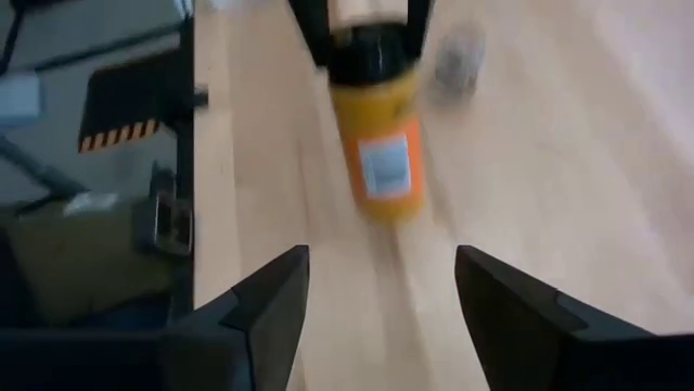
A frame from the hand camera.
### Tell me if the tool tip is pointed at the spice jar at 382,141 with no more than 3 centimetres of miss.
yes

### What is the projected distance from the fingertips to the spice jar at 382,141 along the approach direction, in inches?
roughly 3.3 inches

